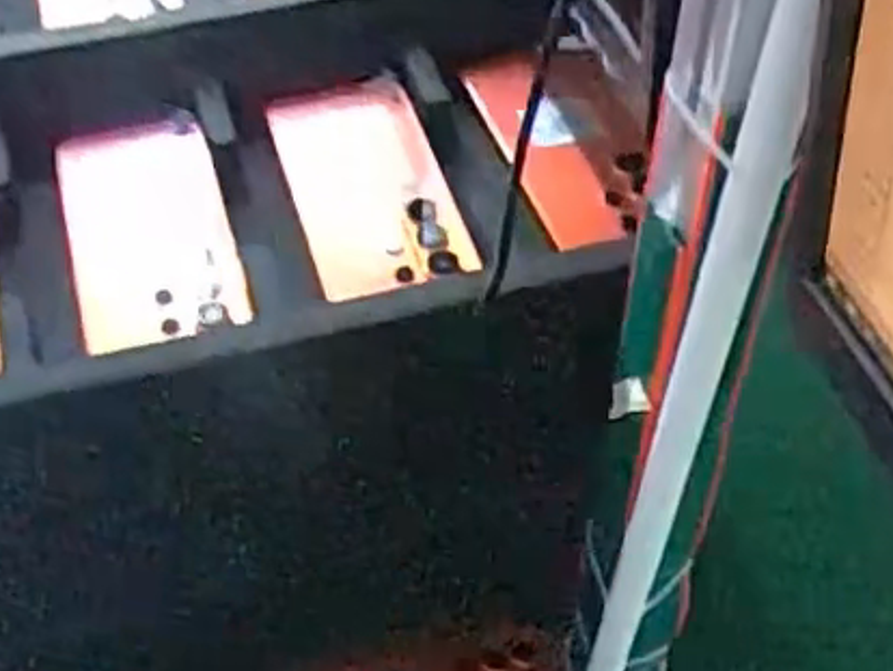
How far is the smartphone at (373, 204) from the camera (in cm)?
64.2
